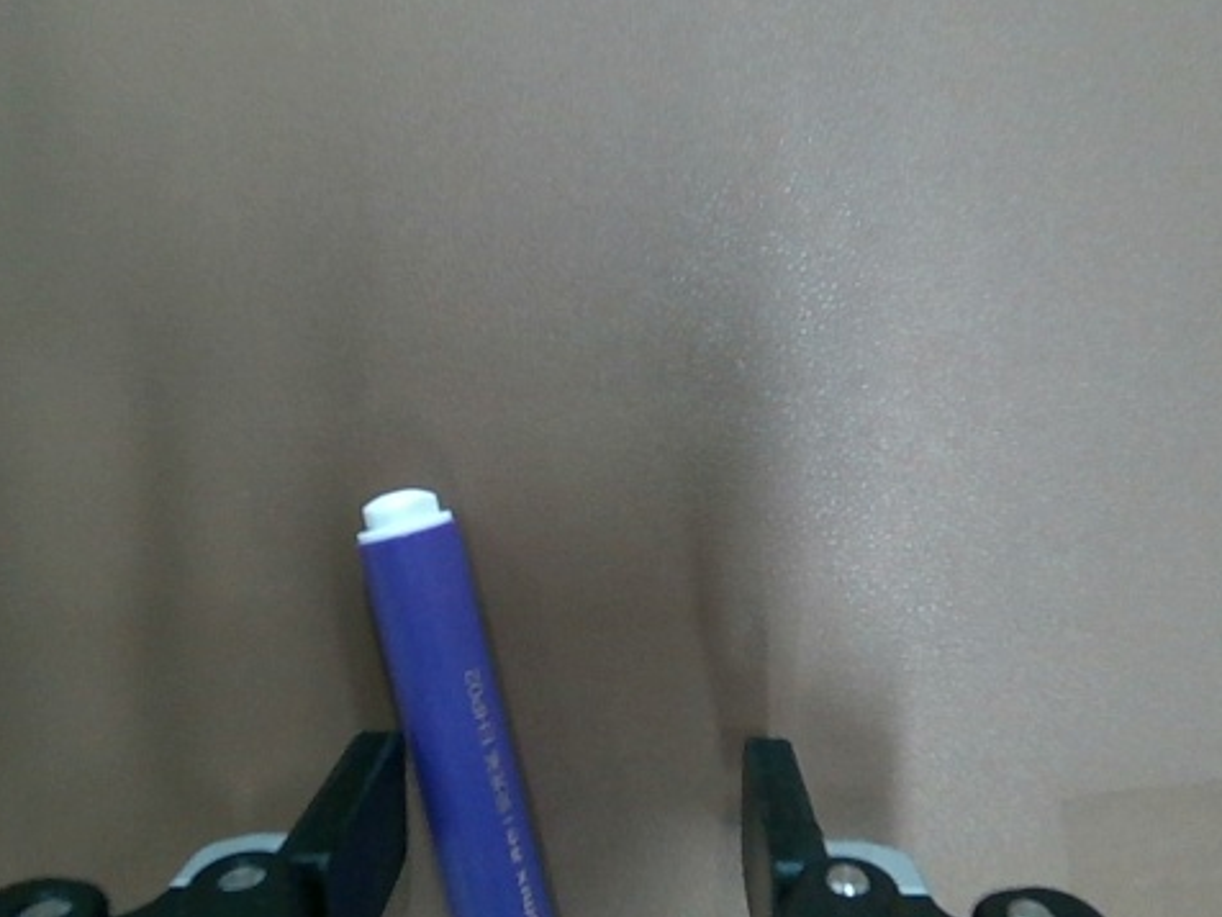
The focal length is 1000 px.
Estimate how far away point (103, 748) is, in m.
0.16
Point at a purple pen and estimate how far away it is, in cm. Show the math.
Pixel: (417, 574)
Endpoints: (418, 770), (512, 746)
Apparent size = √((512 − 418)² + (770 − 746)²) = 97 px
Actual size ≈ 1.5 cm
Distance = focal length × actual size ÷ apparent size = 1000 × 1.5 ÷ 97 = 15.5 cm
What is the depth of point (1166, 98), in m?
0.16
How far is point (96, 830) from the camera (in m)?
0.16
